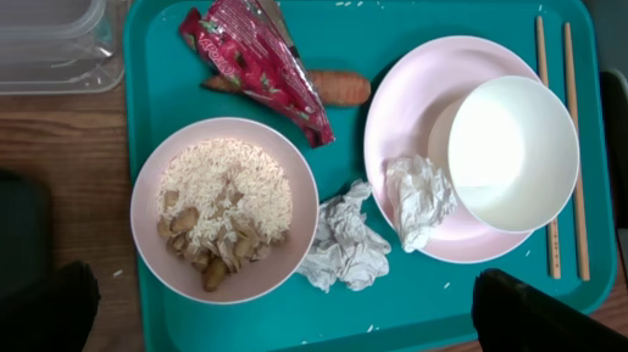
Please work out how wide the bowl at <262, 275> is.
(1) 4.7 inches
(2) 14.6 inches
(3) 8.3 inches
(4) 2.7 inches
(1)
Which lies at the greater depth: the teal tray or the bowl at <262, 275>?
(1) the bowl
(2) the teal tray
(2)
